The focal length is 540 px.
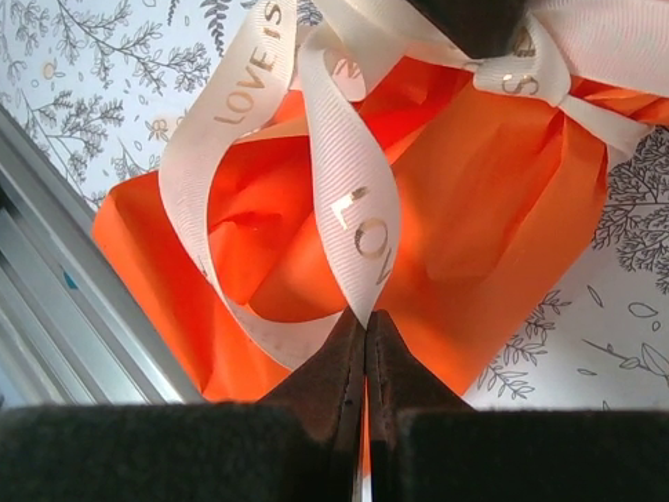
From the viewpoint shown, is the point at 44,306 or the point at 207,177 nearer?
the point at 207,177

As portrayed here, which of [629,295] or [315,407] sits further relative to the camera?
[629,295]

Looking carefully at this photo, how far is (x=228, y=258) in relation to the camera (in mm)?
180

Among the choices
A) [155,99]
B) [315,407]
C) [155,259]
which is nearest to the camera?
[315,407]

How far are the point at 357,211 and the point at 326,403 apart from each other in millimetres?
44

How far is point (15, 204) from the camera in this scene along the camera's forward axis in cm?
33.9

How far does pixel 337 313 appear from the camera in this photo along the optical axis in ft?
0.496

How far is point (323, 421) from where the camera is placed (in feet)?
0.239

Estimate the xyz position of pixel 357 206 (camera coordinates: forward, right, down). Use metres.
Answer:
(0.113, 0.005, -0.009)

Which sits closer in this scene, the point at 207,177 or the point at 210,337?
the point at 207,177

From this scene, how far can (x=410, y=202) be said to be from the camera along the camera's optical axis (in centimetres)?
13.5

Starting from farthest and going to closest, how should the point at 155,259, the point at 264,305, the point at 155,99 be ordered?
the point at 155,99, the point at 155,259, the point at 264,305

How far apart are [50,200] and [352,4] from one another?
0.262 meters

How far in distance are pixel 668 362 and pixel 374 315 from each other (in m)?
0.107

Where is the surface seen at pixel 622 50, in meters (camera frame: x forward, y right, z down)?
(0.118, 0.066, -0.046)

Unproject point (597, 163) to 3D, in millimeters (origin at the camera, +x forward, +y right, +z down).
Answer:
(139, 70, -23)

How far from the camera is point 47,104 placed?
12.73 inches

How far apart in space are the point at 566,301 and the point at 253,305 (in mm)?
108

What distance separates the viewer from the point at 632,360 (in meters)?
0.174

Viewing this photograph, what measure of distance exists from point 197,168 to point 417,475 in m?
0.141

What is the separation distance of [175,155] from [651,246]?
15.3cm

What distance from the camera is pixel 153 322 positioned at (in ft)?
0.631

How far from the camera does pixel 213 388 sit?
0.657 ft
